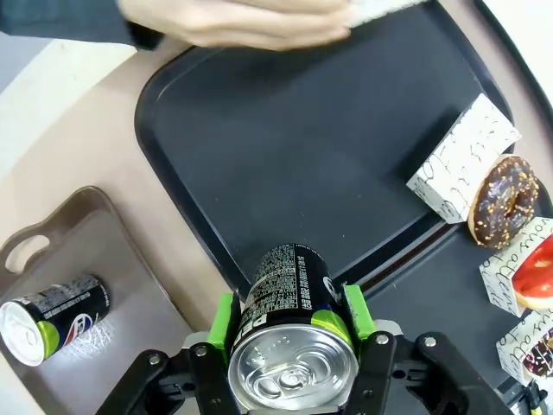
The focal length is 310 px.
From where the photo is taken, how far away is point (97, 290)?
25.4 cm

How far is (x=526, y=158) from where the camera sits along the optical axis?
10.77 inches

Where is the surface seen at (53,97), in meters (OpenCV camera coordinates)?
(-0.248, -0.127, 0.269)

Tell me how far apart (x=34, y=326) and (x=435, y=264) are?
1.136ft

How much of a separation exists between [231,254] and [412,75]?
0.245 metres

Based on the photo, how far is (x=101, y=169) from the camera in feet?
0.896

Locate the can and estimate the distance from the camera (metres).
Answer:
[290, 290], 0.128 metres

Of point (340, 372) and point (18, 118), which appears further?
point (18, 118)

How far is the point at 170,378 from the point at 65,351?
303 millimetres

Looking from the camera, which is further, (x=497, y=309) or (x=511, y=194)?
(x=497, y=309)

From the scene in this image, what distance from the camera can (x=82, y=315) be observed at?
21.9 cm

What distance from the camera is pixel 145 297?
27.9 centimetres

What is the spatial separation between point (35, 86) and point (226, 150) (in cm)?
25.5

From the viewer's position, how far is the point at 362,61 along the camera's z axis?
0.267m

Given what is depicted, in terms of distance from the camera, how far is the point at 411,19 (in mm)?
263

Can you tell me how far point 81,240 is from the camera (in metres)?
0.276

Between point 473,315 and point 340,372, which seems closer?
point 340,372

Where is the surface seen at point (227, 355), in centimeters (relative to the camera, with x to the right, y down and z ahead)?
(-1.9, 5.5, 11.1)
